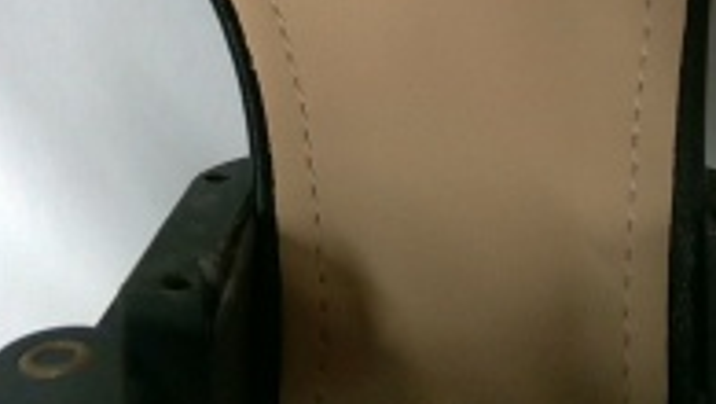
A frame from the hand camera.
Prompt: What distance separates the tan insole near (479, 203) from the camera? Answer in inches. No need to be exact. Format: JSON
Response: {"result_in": 3}

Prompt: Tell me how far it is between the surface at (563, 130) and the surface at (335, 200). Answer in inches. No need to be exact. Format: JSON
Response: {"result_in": 1}

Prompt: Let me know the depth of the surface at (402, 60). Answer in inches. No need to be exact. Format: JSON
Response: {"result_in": 3}

